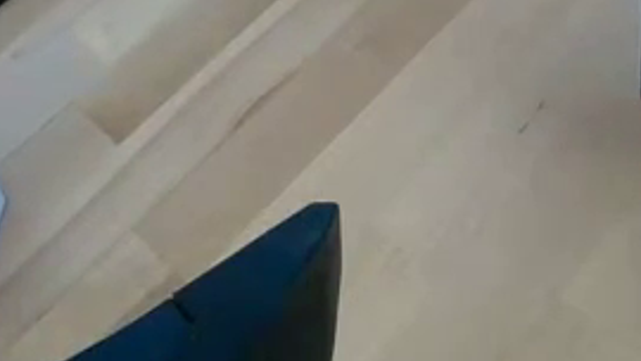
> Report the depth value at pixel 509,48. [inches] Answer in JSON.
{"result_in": 16.1}
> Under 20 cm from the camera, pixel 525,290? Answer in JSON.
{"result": false}
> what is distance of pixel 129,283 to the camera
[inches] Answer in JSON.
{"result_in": 16.0}
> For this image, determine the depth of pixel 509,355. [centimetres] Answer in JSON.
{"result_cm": 34.4}
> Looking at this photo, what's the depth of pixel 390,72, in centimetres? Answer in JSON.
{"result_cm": 42.1}
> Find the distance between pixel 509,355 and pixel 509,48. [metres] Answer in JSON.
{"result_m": 0.165}
